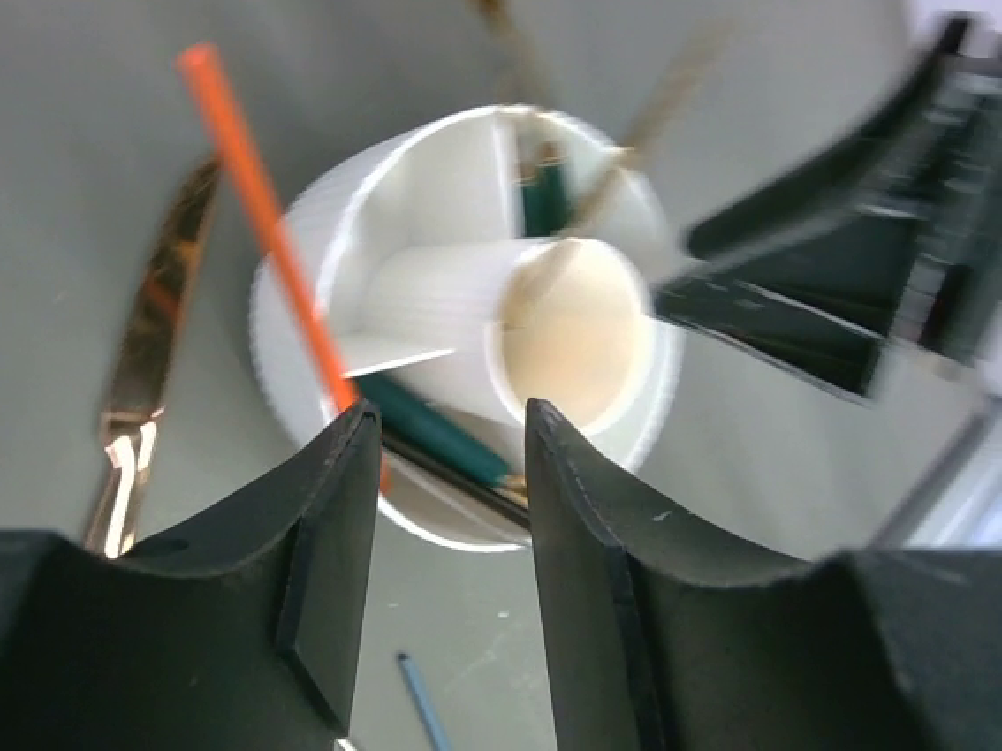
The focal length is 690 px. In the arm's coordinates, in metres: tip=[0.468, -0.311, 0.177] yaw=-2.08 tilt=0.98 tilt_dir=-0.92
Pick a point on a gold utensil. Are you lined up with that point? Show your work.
Gold utensil: pixel (136, 393)
Where the gripper would land if it went straight down: (322, 386)
Gap right in the picture ≈ -0.048 m
Gap up in the picture ≈ -0.007 m
Picture right, in the arm's axes = (cos(yaw), sin(yaw)) = (cos(-2.08), sin(-2.08)) = (-0.487, -0.873)
Picture up, in the arm's axes = (-sin(yaw), cos(yaw)) = (0.873, -0.487)
Move = gap right * picture right + gap up * picture up = -0.048 * (-0.487, -0.873) + (-0.007) * (0.873, -0.487) = (0.017, 0.045) m
Target = tip + move = (0.468, -0.311) + (0.017, 0.045) = (0.485, -0.266) m
Distance to move = sqrt(0.017^2 + 0.045^2) = 0.048 m
Lined up (within 0.02 m)? 0.048 >= 0.02, so no
